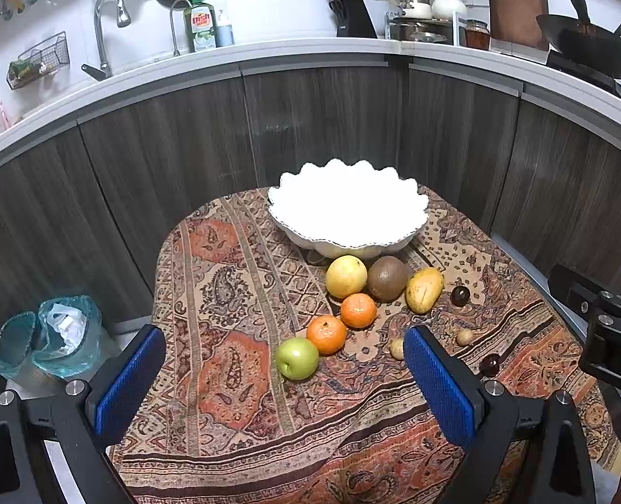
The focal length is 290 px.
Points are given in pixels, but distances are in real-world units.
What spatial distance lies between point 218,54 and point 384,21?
98.3 cm

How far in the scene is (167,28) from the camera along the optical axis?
0.73 meters

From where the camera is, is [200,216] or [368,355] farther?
[200,216]

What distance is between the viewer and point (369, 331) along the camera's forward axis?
1.175 feet

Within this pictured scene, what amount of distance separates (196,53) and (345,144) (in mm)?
455

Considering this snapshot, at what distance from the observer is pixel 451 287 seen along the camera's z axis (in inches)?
15.93

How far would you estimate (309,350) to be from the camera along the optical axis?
298 millimetres

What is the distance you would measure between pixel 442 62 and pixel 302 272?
22.74 inches

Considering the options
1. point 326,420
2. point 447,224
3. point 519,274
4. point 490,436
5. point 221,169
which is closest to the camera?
point 490,436

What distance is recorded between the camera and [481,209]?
587 mm

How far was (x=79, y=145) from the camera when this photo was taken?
0.47m

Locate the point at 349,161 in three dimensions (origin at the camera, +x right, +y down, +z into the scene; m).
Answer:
(0.116, -0.256, 0.795)

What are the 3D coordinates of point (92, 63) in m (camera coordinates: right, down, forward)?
(-0.804, -0.718, 0.675)

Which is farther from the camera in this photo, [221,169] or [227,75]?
[221,169]

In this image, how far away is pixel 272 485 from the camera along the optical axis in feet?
0.69

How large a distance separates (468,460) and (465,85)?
0.68 m

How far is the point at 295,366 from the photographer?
288mm

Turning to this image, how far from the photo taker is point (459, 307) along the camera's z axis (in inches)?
14.75

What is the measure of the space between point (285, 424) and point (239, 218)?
0.41 metres

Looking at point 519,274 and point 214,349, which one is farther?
point 519,274

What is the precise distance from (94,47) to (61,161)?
619 millimetres

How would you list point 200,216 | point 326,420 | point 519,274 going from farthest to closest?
point 200,216 → point 519,274 → point 326,420

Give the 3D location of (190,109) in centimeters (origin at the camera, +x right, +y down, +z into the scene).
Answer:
(-26.1, -31.8, 54.8)
